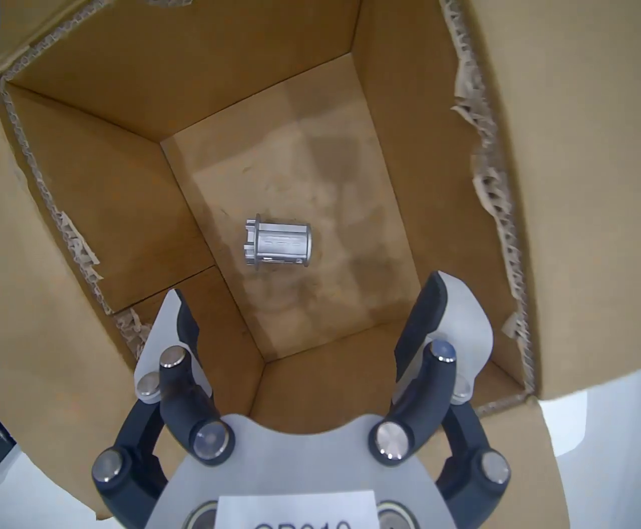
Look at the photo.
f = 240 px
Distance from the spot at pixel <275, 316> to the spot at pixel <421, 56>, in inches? approximately 10.8 inches
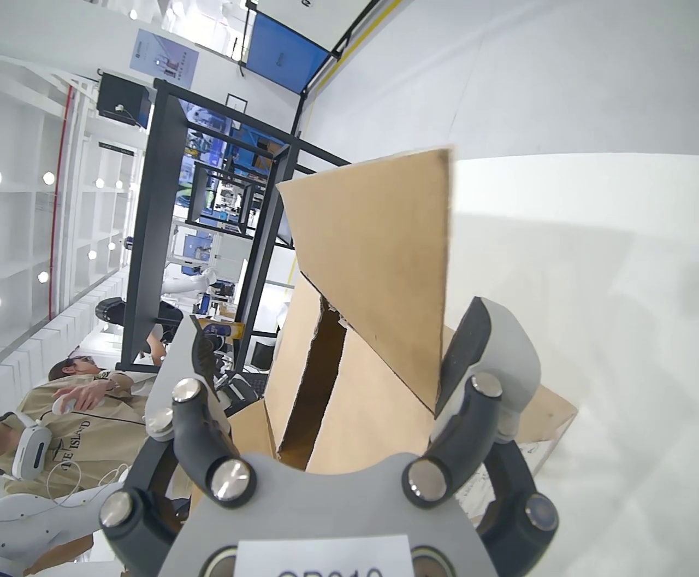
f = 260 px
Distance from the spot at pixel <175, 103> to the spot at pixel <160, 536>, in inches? approximately 33.8 inches
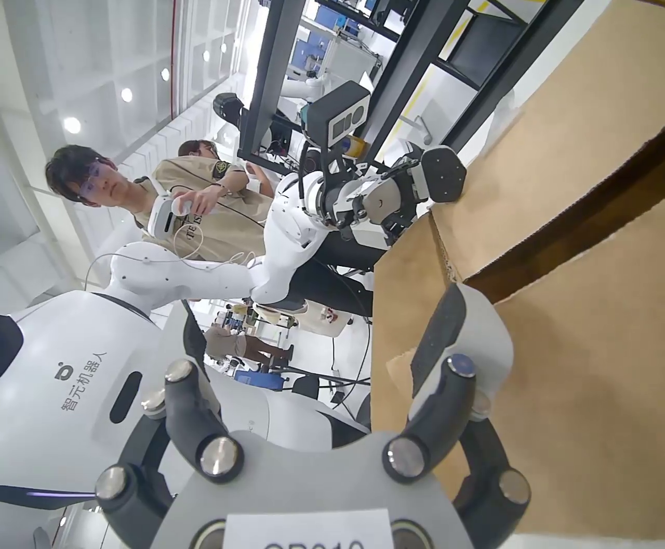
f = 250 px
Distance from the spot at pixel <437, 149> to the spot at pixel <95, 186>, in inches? approximately 39.9 inches
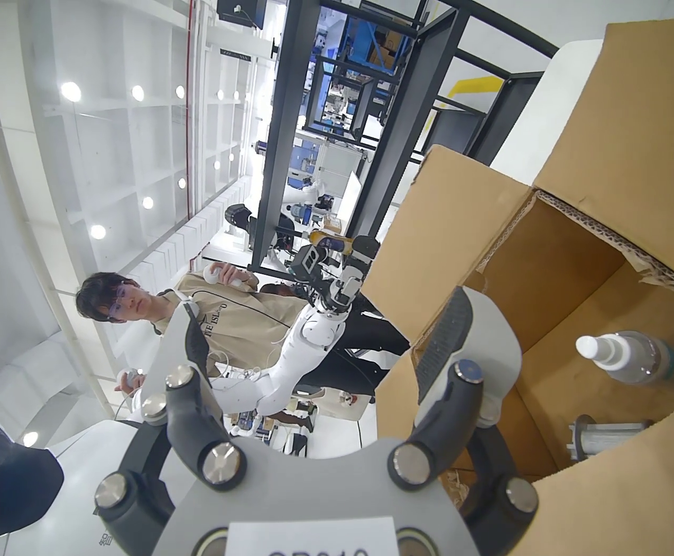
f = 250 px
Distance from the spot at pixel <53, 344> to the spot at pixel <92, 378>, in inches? approximately 25.5 inches
